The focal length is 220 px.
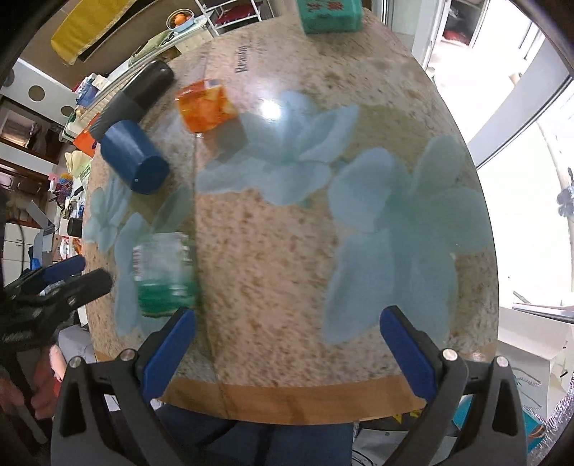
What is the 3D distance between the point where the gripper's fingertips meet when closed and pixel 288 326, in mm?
81

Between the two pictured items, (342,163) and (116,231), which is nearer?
(342,163)

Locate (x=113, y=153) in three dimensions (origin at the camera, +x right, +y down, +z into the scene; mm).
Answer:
(-231, -120, 202)

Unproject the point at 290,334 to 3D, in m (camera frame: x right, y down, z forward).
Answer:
(0.001, 0.086, 0.197)

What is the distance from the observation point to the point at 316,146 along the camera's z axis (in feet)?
0.691

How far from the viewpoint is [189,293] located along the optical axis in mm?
193

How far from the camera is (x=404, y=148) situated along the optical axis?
191mm

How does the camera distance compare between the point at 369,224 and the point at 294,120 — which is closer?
the point at 369,224

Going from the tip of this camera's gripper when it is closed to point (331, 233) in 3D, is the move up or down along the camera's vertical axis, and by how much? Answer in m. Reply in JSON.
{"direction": "up", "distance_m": 0.047}

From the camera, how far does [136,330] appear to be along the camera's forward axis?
242 millimetres

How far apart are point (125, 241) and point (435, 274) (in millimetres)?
391

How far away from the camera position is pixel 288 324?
199 mm

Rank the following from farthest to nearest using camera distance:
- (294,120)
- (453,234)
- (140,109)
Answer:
(140,109) → (294,120) → (453,234)

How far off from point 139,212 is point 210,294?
0.542 feet

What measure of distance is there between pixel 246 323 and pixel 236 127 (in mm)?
222

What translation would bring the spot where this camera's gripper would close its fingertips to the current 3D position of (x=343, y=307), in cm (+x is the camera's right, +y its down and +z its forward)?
(4.8, 2.1, 6.1)

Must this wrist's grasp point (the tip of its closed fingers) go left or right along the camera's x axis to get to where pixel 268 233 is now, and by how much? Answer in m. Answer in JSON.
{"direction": "left", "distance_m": 0.021}

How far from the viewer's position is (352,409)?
17.5 cm

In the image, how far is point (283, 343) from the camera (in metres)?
0.198

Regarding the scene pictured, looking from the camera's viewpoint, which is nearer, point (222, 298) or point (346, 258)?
point (346, 258)

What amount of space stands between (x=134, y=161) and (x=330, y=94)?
0.803 ft

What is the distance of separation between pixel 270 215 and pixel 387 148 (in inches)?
5.50

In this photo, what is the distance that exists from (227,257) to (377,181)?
168mm

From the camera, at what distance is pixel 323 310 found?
0.194m

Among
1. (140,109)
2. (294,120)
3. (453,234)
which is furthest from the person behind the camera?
(140,109)

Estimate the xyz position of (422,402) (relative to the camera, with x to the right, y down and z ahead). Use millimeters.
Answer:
(144, 171, 159)

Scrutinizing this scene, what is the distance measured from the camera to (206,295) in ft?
0.722
